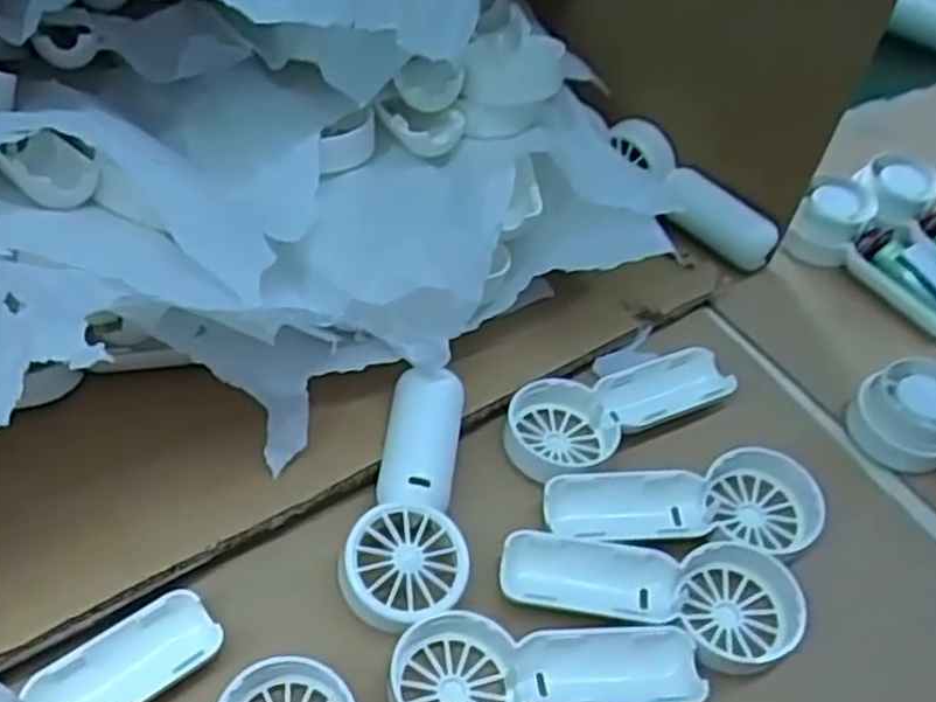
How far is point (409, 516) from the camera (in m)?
0.338
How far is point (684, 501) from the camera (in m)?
0.355
